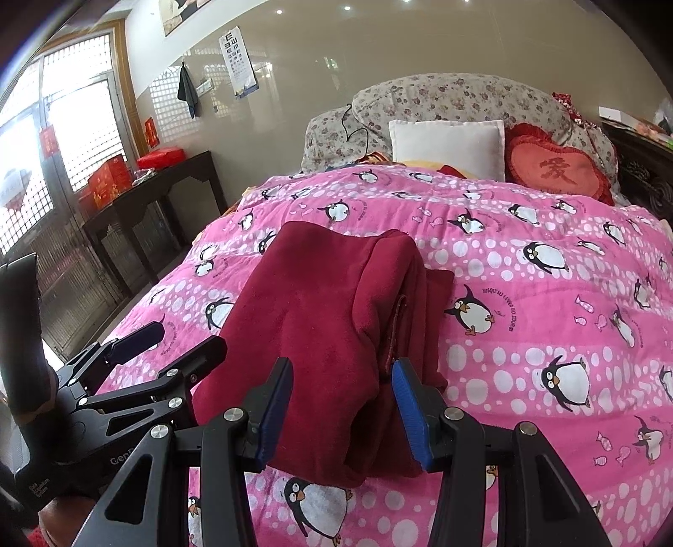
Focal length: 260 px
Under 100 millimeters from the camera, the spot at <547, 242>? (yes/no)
no
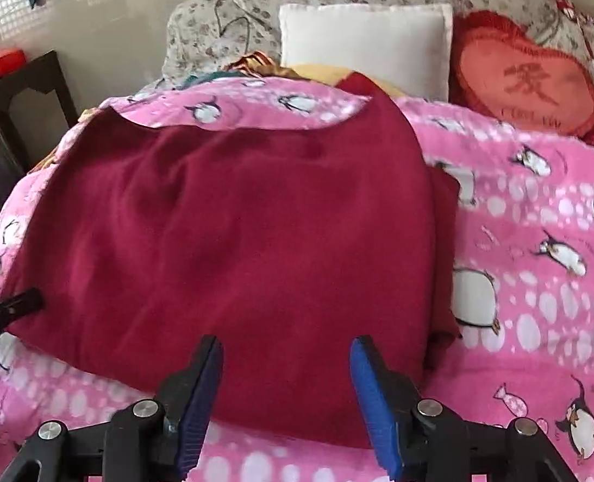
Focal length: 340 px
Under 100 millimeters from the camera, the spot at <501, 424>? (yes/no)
no
